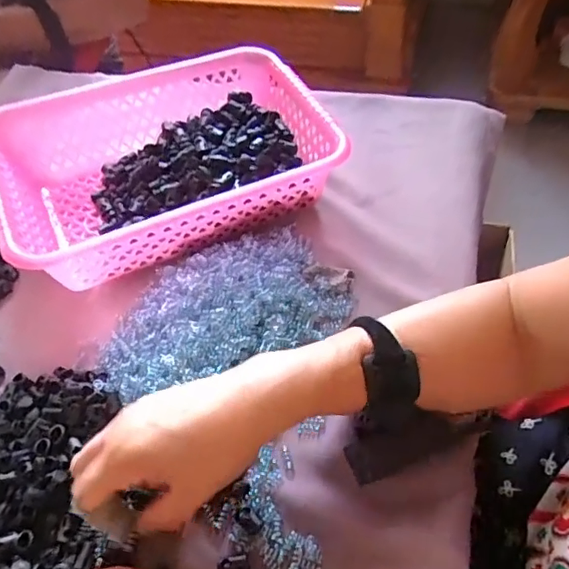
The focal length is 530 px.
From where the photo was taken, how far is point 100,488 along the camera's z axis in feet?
0.984

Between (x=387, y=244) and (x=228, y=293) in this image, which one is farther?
(x=387, y=244)

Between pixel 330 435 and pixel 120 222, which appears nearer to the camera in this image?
pixel 330 435

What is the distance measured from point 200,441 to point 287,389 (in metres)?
0.060

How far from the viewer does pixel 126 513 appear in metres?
0.327

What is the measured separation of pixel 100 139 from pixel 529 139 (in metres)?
1.202

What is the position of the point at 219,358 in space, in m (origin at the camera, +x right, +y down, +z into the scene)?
(-0.051, 0.059, 0.413)

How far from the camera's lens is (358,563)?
329mm

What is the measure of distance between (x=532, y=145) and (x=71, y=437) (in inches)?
54.92

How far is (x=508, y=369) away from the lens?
348mm

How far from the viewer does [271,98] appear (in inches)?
23.73

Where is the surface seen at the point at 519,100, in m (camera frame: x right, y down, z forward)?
(0.619, -0.481, 1.382)

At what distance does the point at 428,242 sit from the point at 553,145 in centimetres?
108.9

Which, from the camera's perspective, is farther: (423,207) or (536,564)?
(423,207)

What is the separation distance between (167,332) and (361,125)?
34.7 cm

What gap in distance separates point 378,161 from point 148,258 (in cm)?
27.3

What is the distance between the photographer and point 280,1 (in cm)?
129.2

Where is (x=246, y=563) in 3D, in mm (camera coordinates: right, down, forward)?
(-25, 184, 336)

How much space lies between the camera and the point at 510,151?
4.604 ft

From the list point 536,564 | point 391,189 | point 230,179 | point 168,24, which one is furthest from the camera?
point 168,24

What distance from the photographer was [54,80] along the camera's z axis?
74.3 cm

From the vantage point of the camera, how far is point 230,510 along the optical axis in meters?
0.358

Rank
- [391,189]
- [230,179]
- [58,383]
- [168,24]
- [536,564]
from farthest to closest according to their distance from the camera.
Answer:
[168,24]
[391,189]
[230,179]
[58,383]
[536,564]
